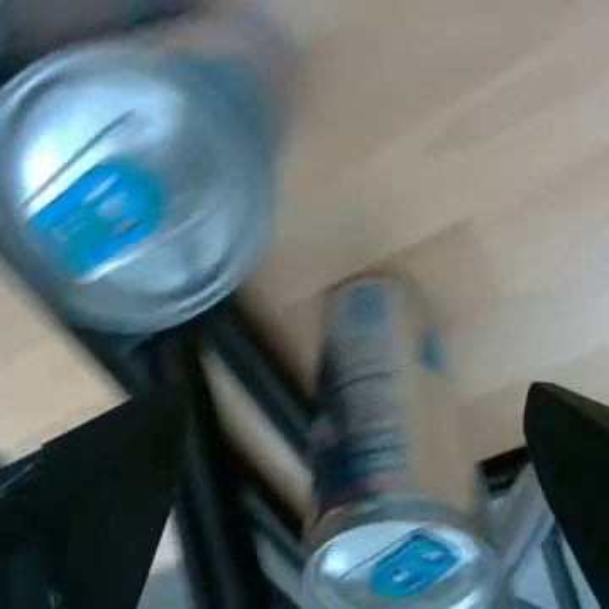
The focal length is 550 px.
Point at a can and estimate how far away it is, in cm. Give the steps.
Position in the image: (120, 166)
Opposite edges: (29, 67), (223, 295)
Apparent span = √((223 - 29)² + (295 - 67)²) = 299 px
Physical span ≈ 4.9 cm
Distance = focal length × physical span / apparent span = 550 × 4.9 / 299 = 9.0 cm
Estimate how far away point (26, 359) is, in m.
0.28
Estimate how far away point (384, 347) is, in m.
0.19
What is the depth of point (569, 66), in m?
0.19
